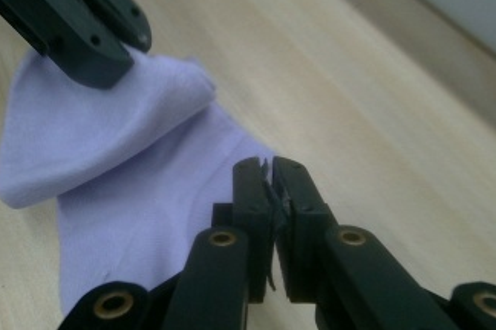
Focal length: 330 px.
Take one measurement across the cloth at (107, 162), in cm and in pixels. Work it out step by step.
Actual size ≈ 8.8 cm
Edge pixels: (32, 204), (214, 104)
Apparent size = √((214 − 32)² + (204 − 104)²) = 208 px
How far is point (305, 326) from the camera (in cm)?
12.1
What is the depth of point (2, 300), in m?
0.134
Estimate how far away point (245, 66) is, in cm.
17.0
